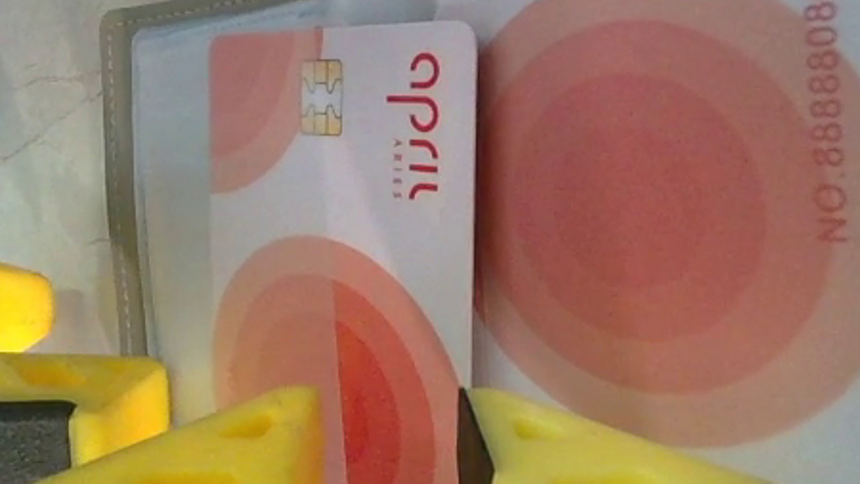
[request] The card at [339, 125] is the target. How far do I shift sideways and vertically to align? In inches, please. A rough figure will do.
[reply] left by 0 inches, then up by 1 inch
